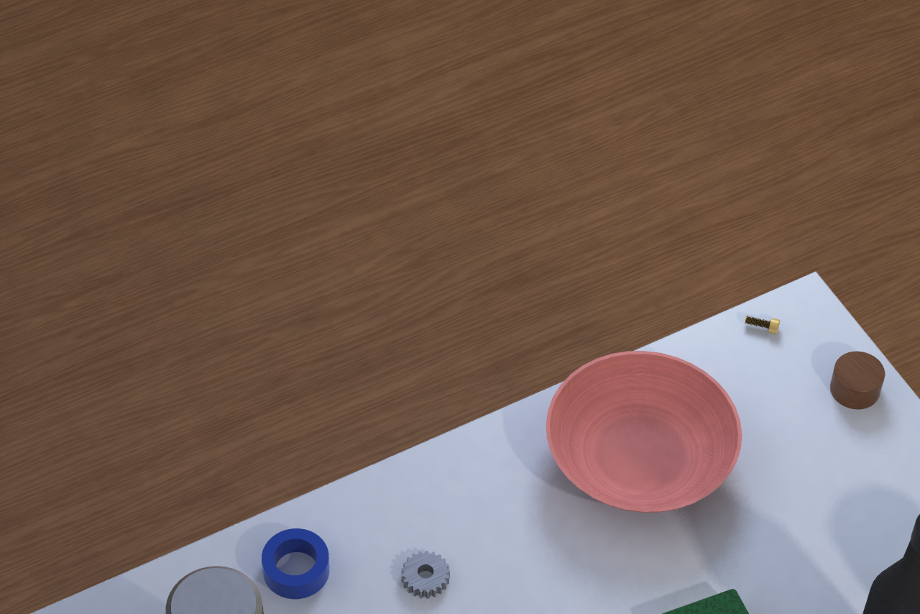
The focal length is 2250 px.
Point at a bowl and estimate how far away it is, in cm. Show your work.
Pixel: (643, 431)
Edges: (546, 431), (741, 431)
Size in the image = 741 - 546 = 195 px
Physical size ≈ 15.0 cm
Distance from the camera = focal length * physical size / size in the image = 2250 * 15.0 / 195 = 173.1 cm
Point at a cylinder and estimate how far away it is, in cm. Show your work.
Pixel: (857, 379)
Edges: (850, 408), (864, 352)
Size in the image = sqrt((864 - 850)^2 + (408 - 352)^2) = 58 px
Physical size ≈ 4.6 cm
Distance from the camera = focal length * physical size / size in the image = 2250 * 4.6 / 58 = 178.4 cm
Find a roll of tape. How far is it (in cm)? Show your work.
Pixel: (291, 545)
Edges: (295, 528), (295, 598)
Size in the image = 598 - 528 = 70 px
Physical size ≈ 5.4 cm
Distance from the camera = focal length * physical size / size in the image = 2250 * 5.4 / 70 = 173.6 cm
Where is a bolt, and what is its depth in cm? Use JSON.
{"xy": [764, 323], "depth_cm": 182.9}
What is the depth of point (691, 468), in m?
1.746
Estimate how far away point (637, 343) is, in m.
2.591
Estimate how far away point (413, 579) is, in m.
1.675
